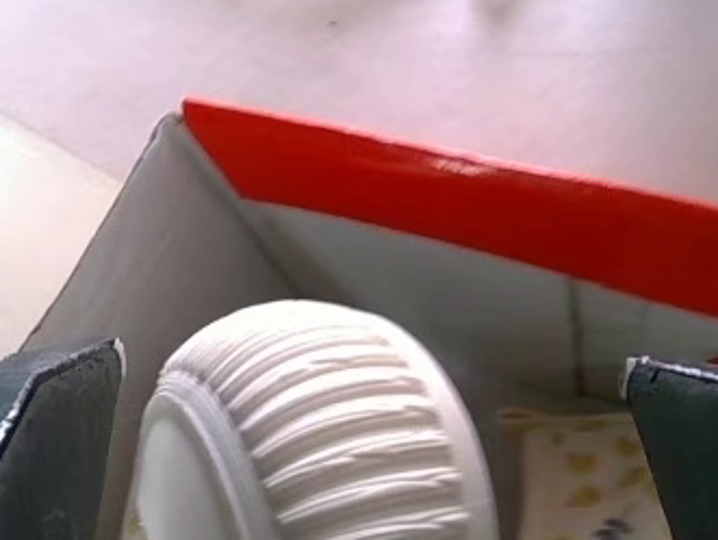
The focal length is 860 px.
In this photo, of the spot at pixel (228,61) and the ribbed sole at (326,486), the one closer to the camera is the ribbed sole at (326,486).
